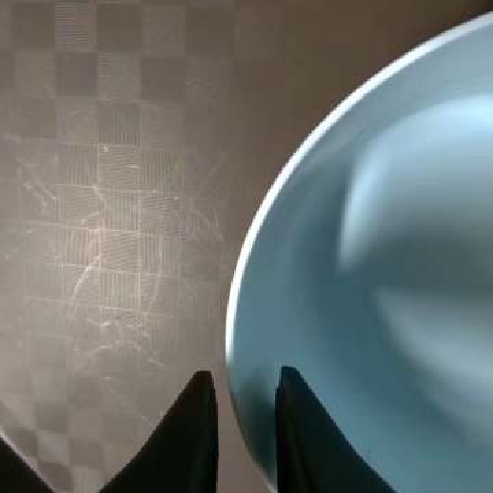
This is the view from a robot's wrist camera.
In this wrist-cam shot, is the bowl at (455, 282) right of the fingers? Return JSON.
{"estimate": true}

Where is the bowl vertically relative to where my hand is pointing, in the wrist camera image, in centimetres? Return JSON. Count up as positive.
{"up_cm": 1.3}

